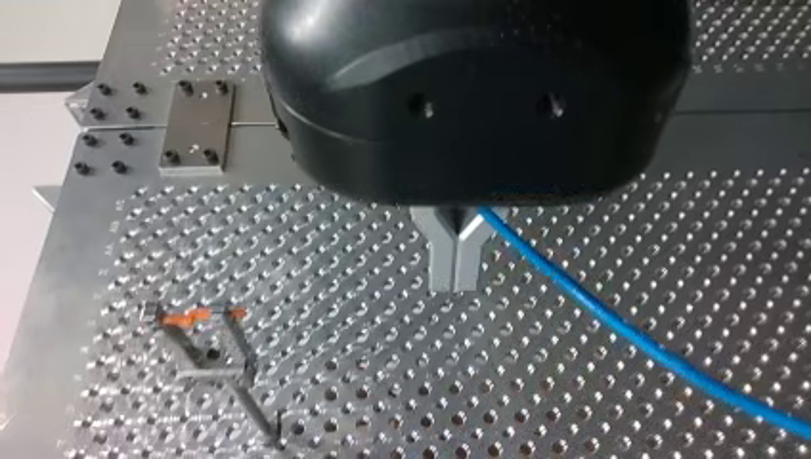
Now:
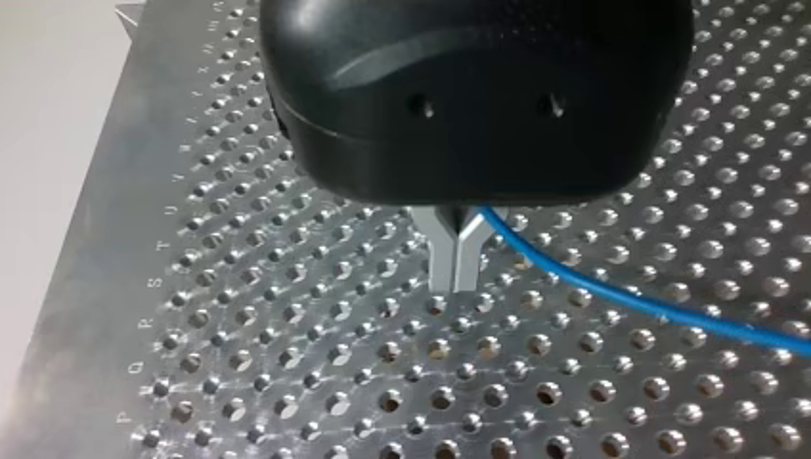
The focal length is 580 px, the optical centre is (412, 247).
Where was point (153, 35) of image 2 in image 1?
[63, 232]
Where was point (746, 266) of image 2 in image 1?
out of view
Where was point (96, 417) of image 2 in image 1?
out of view
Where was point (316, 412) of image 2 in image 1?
out of view
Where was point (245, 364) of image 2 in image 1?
out of view
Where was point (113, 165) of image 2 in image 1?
[25, 365]
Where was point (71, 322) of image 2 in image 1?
out of view
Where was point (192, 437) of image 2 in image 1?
out of view
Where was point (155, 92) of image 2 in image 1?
[61, 293]
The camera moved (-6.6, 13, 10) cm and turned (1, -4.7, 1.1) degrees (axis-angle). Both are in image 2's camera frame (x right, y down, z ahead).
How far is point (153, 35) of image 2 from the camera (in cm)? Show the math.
Same point in image 1: (63, 232)
Lens distortion: small
Corrected for the turn = (63, 232) rotated by (-1, 4.7, -1.1) degrees = (125, 249)
Parallax in y = 249 − 35 = 214 px
Pixels from centre = 249 − 247 = 2 px
Depth = (focal length × move down − pixels from centre × move ahead) / parallax = (580 × 13 − 2 × 10) / 214 = (7540 − 20) / 214 = 7520 / 214 = 35.1 cm
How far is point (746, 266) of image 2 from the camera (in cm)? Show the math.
Same point in image 1: out of view, so can't triangulate
Estimated depth ≈ 24.6 cm
